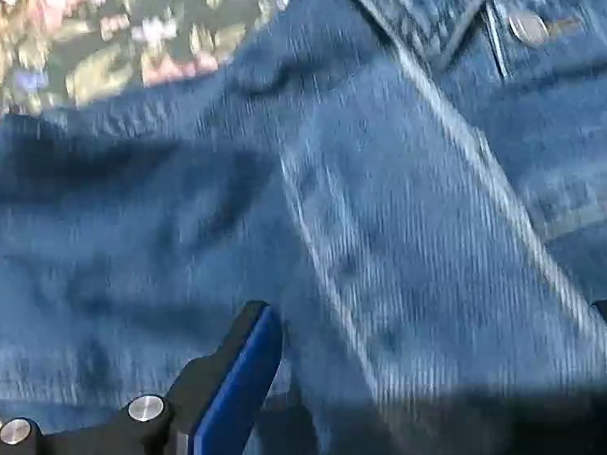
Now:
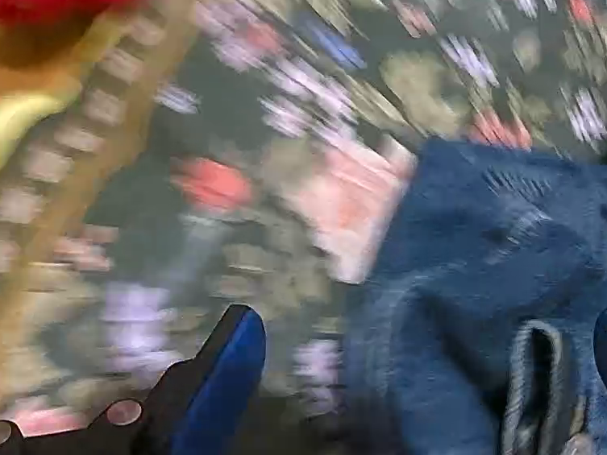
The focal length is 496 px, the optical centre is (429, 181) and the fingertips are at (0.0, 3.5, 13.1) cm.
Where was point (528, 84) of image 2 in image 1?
[221, 18]
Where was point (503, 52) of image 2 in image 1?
[188, 6]
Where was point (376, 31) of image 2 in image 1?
[73, 52]
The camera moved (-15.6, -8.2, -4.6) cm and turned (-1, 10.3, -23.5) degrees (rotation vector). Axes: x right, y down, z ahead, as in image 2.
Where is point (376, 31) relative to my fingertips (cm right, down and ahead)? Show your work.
Same point in image 1: (73, 52)
Lens distortion: too large to triangulate
Depth by eye ≈ 21.8 cm
Right of the camera ≈ -2.4 cm
Down from the camera ≈ -6.8 cm
From the fingertips = (right, down, depth) - fingertips = (-2.4, -6.8, 21.8) - (0.0, 3.5, 13.1) = (-2.4, -10.3, 8.7) cm
Would the fingertips close on that exact spot? no
